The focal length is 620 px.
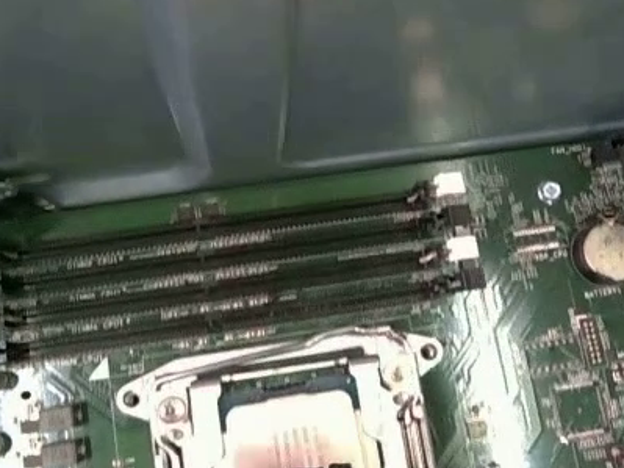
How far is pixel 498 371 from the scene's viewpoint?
0.656 feet

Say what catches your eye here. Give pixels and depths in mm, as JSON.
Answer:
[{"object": "silver cpu cover", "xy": [169, 418], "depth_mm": 182}]

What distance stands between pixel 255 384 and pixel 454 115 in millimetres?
99

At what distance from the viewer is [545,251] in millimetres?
210

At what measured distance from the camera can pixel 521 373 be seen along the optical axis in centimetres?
20.1

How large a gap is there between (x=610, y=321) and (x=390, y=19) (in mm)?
137

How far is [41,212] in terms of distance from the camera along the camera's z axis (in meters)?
0.198

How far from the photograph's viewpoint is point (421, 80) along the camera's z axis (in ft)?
0.510

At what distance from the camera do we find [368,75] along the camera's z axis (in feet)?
0.484

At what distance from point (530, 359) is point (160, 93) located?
14.2cm

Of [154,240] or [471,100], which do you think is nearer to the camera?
[471,100]

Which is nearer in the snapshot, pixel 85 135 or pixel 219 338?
pixel 85 135

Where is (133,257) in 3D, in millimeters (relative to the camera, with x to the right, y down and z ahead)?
(-57, 7, 196)

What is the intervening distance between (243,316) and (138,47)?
0.097 m

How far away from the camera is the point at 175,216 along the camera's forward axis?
7.90 inches

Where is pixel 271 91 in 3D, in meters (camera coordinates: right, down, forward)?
(-0.010, -0.034, 0.148)

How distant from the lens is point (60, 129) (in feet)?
0.494
